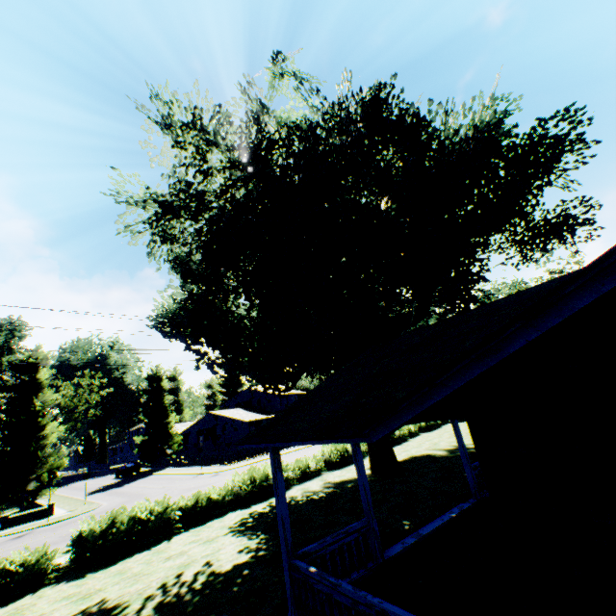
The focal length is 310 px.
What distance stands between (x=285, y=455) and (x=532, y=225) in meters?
30.4

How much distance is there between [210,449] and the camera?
4597 centimetres

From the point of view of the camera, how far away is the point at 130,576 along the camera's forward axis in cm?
1009

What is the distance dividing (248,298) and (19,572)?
492 inches

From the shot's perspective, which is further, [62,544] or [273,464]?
[62,544]

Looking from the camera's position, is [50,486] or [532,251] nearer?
[532,251]

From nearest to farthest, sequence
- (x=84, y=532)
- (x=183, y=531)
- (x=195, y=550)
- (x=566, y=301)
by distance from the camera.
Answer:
(x=566, y=301) → (x=195, y=550) → (x=84, y=532) → (x=183, y=531)

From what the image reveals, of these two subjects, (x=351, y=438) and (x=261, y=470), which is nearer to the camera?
(x=351, y=438)

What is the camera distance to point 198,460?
3906 centimetres

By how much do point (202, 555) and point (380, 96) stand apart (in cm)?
2362

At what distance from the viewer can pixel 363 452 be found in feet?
79.2

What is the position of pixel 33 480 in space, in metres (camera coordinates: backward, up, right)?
(-29.59, -16.60, -26.40)

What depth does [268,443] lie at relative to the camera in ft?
20.4

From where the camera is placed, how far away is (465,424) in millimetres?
31328

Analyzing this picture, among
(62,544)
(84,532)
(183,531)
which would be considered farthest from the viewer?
(62,544)

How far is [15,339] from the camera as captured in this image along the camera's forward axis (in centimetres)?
4978

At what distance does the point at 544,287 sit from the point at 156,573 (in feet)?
45.7

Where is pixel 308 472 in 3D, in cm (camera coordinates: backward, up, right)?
(-2017, -1075, 3)

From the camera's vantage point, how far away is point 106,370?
70.8 meters

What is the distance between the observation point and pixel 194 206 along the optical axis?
15320mm

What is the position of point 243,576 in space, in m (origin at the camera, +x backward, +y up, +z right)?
(-8.70, -7.57, -1.83)

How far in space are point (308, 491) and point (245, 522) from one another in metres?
4.28

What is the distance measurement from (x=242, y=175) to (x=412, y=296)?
40.6ft
